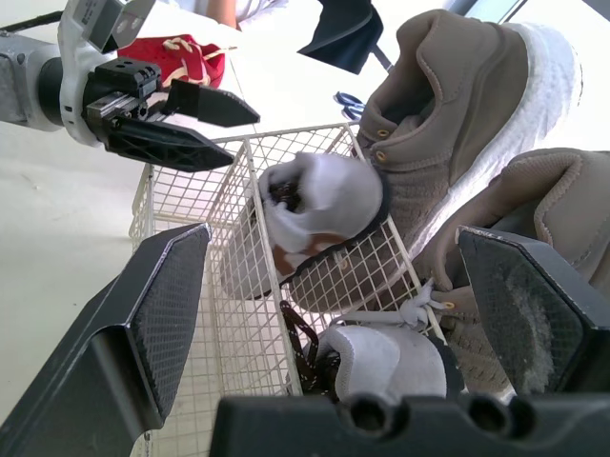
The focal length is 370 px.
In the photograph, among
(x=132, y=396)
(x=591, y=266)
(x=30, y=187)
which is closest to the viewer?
(x=132, y=396)

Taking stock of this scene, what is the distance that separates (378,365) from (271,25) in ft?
3.286

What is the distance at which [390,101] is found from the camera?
0.265 m

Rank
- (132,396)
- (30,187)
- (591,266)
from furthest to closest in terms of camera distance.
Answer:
1. (30,187)
2. (591,266)
3. (132,396)

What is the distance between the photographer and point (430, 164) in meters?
0.239

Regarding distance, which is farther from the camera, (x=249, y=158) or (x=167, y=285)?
(x=249, y=158)

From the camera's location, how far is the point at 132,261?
73 mm

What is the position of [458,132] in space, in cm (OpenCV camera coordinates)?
(9.2, -5.8, 22.6)

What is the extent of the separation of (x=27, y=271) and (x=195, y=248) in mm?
264

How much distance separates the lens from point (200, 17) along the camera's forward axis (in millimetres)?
646

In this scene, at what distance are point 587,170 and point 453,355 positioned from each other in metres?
0.104

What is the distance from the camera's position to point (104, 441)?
59mm

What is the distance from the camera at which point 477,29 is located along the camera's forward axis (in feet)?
0.710

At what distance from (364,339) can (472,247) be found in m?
0.088

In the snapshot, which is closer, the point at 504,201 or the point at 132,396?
the point at 132,396

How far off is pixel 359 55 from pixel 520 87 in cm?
99.6

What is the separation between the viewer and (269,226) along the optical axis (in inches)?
9.59

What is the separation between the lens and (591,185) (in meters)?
0.152

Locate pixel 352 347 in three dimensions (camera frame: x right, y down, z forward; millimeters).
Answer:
(20, 53, 164)

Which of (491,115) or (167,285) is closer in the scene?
(167,285)

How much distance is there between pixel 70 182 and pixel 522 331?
14.89 inches

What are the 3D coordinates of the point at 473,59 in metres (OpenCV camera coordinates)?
(0.095, -0.097, 0.212)

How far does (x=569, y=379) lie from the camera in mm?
63
